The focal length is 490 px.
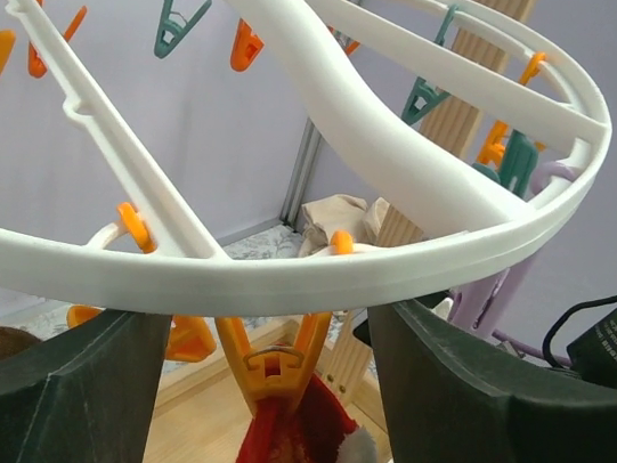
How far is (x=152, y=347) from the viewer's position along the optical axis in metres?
0.122

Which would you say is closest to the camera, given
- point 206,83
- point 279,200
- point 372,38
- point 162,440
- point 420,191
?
point 420,191

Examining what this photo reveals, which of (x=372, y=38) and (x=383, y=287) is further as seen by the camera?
(x=372, y=38)

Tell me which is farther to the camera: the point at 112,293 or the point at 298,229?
the point at 298,229

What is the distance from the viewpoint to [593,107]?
20.4 centimetres

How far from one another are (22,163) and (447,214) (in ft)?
1.813

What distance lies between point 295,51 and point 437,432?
5.57 inches

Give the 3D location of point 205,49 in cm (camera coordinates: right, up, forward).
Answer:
(-14.6, 25.8, 68.1)

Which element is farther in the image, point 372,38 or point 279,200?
point 279,200

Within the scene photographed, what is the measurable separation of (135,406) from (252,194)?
2.763 ft

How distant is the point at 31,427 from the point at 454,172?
0.420 feet

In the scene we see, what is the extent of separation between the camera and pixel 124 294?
4.17 inches

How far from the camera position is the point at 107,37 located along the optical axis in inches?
21.95

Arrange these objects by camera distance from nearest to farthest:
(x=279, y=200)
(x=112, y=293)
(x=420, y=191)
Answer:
(x=112, y=293), (x=420, y=191), (x=279, y=200)

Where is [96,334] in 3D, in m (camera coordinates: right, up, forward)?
(-0.042, -0.021, 0.095)

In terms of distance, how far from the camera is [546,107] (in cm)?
20.0

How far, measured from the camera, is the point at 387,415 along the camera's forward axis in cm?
12.7

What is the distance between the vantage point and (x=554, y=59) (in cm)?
23.7

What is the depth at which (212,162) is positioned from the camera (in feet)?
2.650

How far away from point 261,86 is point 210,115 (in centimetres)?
11.4

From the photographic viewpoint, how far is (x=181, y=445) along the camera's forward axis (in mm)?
534

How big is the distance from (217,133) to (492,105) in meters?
0.620

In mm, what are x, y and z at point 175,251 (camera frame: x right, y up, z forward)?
(-34, -5, 121)
